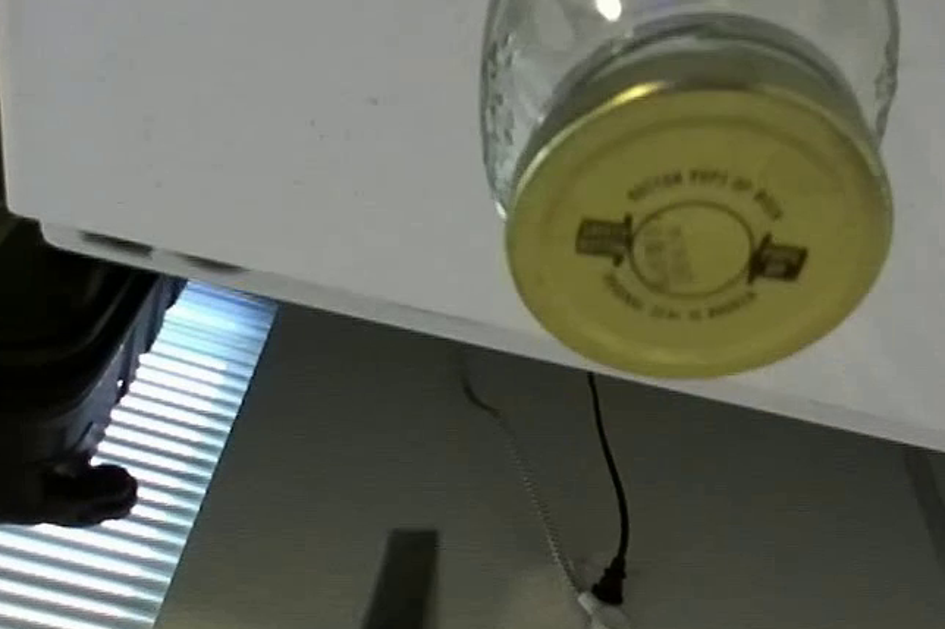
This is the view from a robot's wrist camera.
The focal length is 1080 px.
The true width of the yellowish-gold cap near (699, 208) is 2.5 inches.
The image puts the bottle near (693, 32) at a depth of 6.8 inches.
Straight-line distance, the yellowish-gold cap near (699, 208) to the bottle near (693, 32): 1.1 inches.
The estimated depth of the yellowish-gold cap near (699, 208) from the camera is 7.0 inches.
